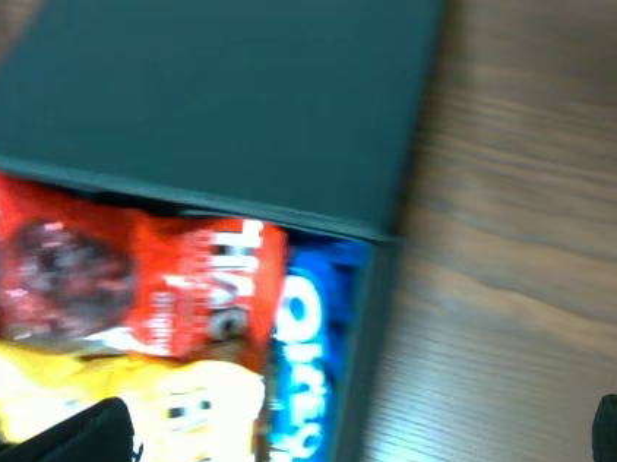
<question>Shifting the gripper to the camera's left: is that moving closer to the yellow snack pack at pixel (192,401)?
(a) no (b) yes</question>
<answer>b</answer>
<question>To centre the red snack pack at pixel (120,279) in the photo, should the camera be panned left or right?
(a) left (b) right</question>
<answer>a</answer>
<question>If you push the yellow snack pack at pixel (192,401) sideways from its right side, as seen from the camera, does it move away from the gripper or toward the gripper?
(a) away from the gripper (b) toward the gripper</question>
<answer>a</answer>
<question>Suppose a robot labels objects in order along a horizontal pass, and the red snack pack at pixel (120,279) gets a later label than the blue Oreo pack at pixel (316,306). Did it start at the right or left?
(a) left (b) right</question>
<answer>b</answer>
